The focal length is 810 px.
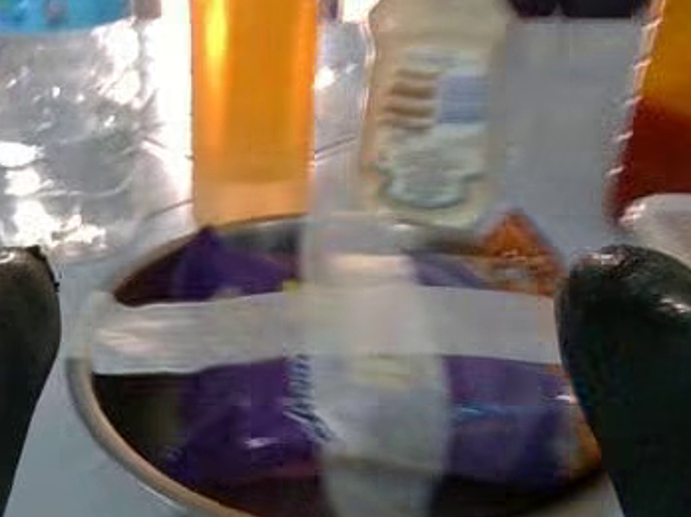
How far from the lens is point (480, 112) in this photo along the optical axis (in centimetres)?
32.2

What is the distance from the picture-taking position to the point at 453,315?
0.234 meters

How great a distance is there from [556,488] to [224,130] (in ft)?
0.619

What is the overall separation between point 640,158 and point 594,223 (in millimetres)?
37

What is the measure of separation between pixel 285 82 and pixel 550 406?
0.168m

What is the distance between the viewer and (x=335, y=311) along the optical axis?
0.762ft

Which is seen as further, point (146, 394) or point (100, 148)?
point (100, 148)

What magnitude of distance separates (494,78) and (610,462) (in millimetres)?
248

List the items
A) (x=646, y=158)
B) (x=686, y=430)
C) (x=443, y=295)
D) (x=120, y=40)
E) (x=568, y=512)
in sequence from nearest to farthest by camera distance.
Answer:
1. (x=686, y=430)
2. (x=568, y=512)
3. (x=443, y=295)
4. (x=120, y=40)
5. (x=646, y=158)

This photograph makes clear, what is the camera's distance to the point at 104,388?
0.673ft

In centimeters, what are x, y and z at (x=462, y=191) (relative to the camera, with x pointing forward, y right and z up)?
(33.6, 4.7, 2.7)

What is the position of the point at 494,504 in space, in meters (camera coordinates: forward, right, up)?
(0.203, 0.036, -0.060)

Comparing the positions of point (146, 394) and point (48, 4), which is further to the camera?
point (48, 4)

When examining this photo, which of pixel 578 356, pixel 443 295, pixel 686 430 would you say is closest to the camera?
pixel 686 430

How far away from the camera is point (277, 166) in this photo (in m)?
0.330

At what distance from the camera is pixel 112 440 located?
17.8 cm

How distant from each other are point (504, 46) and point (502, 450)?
0.576 ft

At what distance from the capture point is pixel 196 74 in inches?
12.61

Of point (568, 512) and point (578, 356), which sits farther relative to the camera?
point (568, 512)

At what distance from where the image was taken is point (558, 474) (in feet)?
0.673

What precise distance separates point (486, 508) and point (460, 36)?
0.592 feet

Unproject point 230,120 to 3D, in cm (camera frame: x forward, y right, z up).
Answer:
(32.1, -4.6, 5.5)

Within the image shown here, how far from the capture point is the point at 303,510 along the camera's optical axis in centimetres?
19.7
